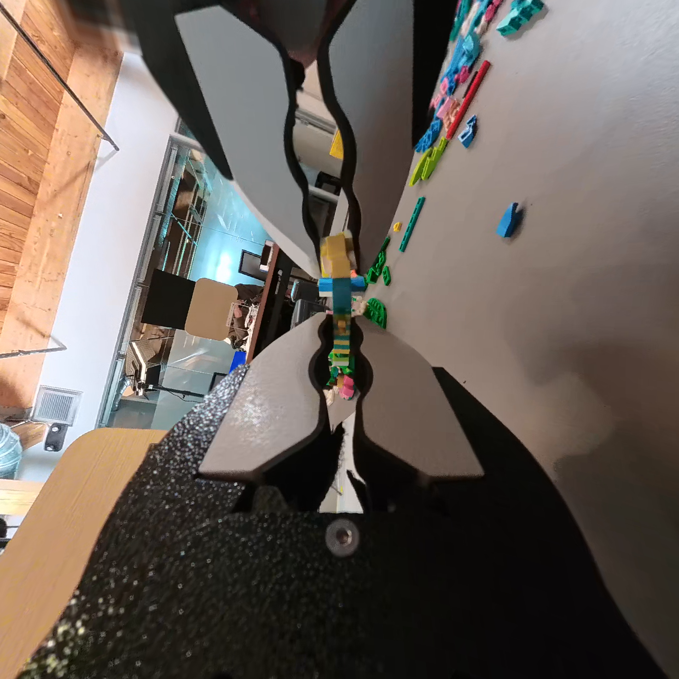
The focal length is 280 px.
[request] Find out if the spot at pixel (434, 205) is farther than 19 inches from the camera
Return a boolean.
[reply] false
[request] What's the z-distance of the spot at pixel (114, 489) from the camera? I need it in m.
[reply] 0.459
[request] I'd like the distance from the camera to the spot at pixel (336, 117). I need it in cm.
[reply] 10.2
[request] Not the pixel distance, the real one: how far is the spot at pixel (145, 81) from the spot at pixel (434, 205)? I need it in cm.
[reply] 493.8
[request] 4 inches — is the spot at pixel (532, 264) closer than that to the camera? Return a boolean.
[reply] false
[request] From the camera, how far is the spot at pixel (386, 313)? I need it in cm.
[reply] 26.8
